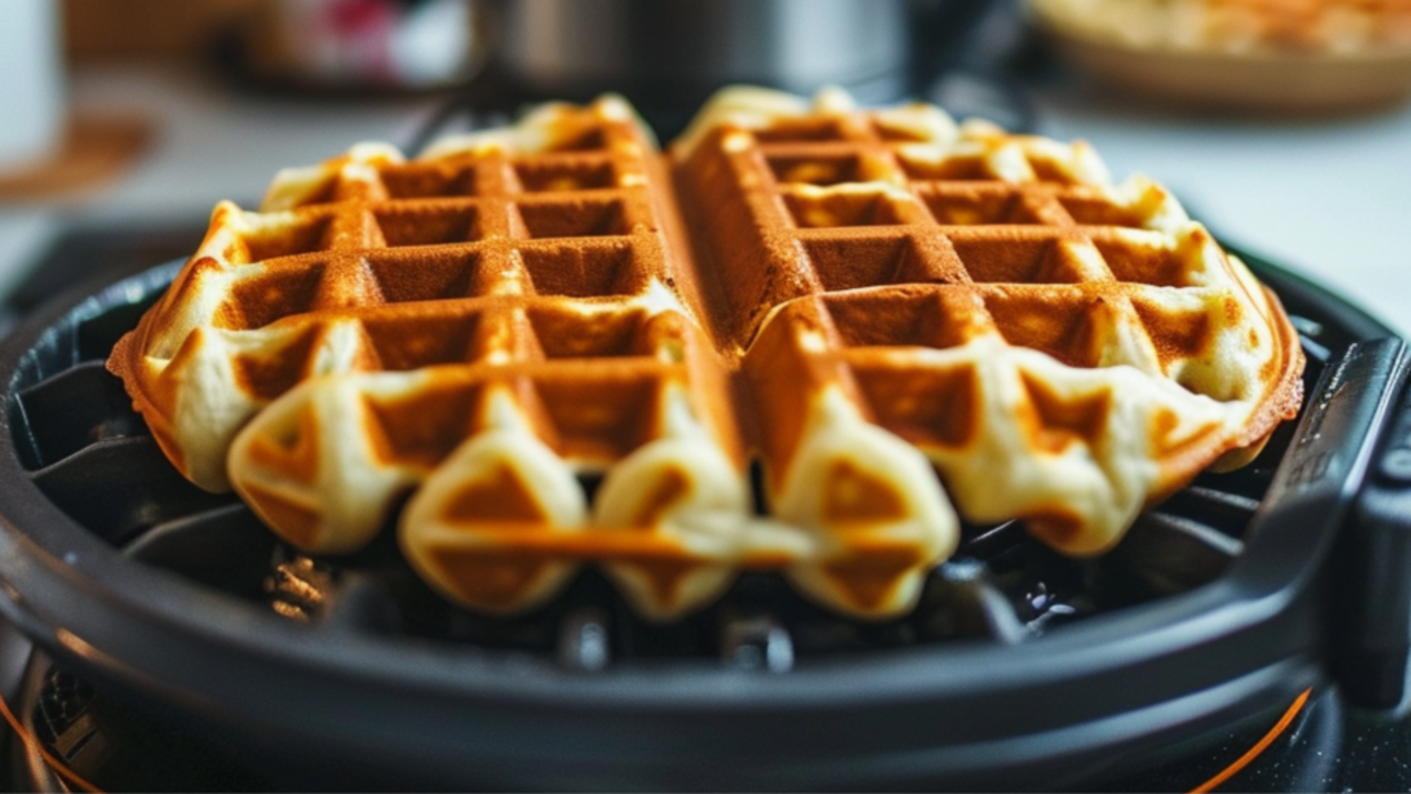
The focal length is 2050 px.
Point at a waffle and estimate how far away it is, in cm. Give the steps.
Pixel: (710, 352)
Endpoints: (117, 360), (1294, 343)
Apparent span = sqrt((1294 - 117)^2 + (360 - 343)^2) = 1177 px
Physical span ≈ 17.5 cm
Distance = focal length * physical span / apparent span = 2050 * 17.5 / 1177 = 30.5 cm
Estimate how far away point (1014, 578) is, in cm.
30.1
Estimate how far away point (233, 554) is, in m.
0.30
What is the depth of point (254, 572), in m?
0.30
